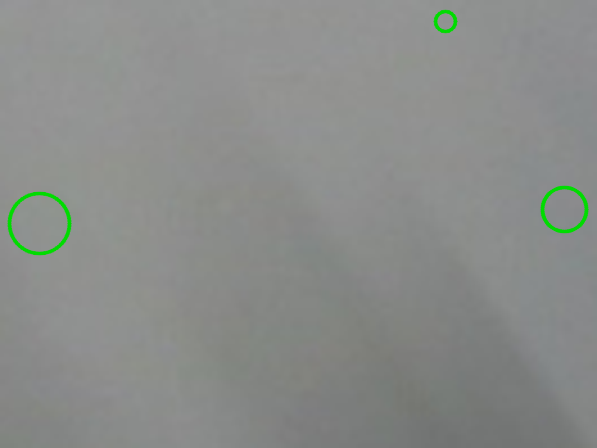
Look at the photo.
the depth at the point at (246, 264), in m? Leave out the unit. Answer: 0.161
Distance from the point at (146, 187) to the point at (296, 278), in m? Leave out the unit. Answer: 0.030
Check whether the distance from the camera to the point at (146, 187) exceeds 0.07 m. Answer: yes
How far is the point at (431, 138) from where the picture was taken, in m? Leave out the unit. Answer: 0.170
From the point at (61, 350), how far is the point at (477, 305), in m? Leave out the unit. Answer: 0.066
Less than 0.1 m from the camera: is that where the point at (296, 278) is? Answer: no
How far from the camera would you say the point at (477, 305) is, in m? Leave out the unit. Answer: 0.158
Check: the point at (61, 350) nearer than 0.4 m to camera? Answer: yes
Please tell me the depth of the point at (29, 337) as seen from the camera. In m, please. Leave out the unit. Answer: 0.156
